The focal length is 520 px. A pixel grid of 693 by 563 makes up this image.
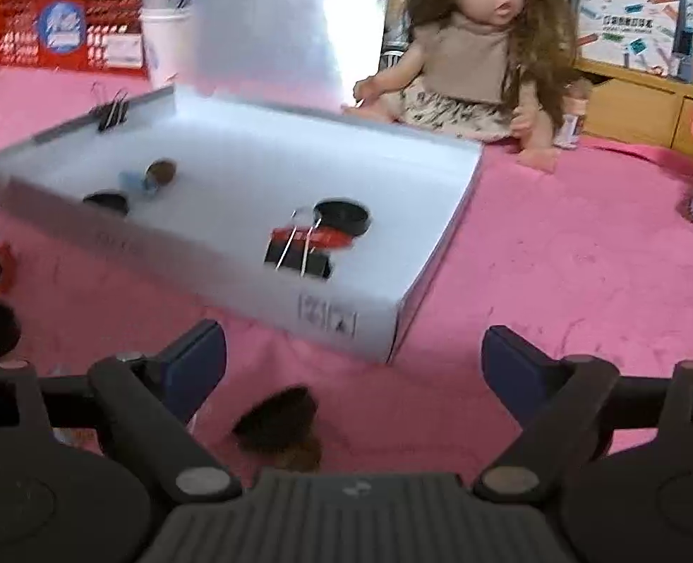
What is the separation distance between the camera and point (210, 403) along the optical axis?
0.678ft

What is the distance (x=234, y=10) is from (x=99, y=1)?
0.232 m

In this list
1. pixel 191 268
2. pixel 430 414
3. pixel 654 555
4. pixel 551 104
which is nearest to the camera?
pixel 654 555

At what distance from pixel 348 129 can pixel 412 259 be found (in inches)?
6.58

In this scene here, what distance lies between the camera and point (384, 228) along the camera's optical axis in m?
0.330

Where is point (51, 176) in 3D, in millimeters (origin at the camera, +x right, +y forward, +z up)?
(-225, 348, 72)

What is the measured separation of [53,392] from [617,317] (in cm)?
28.1

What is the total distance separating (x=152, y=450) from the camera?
66 millimetres

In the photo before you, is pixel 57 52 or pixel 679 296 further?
pixel 57 52

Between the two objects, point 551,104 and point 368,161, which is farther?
point 551,104

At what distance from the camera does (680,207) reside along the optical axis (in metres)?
0.408

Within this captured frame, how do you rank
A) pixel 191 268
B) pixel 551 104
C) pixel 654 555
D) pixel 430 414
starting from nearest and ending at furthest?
pixel 654 555 → pixel 430 414 → pixel 191 268 → pixel 551 104

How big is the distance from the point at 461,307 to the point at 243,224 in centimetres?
14.2

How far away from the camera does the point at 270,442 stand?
0.180m

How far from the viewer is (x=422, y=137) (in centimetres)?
40.5

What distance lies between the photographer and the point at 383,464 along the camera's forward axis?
19.2 centimetres

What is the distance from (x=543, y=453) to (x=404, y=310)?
15.7 cm

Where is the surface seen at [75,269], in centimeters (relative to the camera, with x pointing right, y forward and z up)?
(-15.1, 26.7, 0.2)

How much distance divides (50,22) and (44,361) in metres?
0.649

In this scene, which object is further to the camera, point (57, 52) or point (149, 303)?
point (57, 52)

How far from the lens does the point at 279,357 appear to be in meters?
0.233

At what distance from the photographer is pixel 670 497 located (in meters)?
0.051

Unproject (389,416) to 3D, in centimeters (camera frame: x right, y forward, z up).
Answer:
(1.7, 21.2, -5.6)
